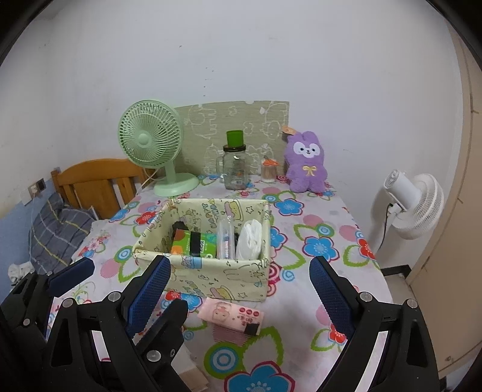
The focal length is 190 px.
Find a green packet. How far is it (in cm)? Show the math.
Pixel: (186, 242)
Endpoints: (173, 241), (216, 245)
Size in the image = sqrt((216 - 173)^2 + (245 - 241)^2) = 43 px
True size ≈ 7.2 cm
Distance = focal length * true size / size in the image = 190 * 7.2 / 43 = 31.8 cm
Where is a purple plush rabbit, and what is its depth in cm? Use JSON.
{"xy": [303, 153], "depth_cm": 55.1}
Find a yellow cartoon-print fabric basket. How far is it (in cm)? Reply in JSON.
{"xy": [205, 276], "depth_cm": 23.7}
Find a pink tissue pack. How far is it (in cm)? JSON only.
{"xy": [231, 316], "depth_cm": 23.4}
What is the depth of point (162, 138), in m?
0.458
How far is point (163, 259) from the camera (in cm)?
10.3
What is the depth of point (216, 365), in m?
0.175
